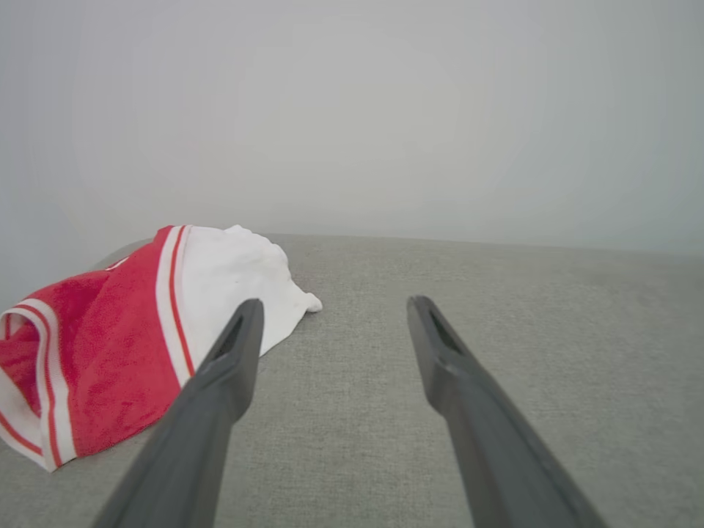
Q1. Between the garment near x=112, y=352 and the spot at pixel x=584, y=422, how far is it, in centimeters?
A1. About 30.9 centimeters.

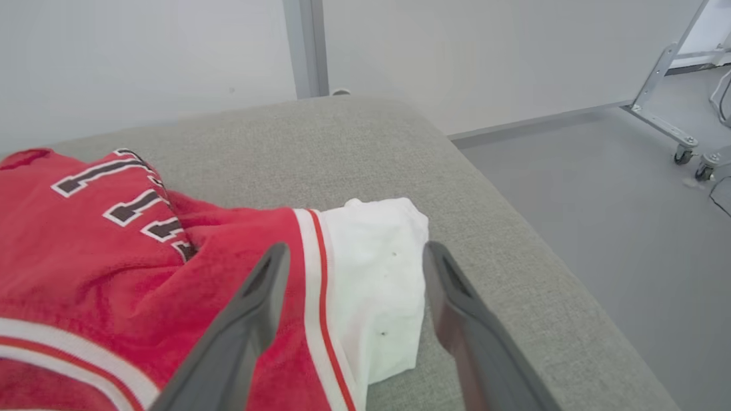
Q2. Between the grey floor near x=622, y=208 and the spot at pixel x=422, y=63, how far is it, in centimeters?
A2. About 63.0 centimeters.

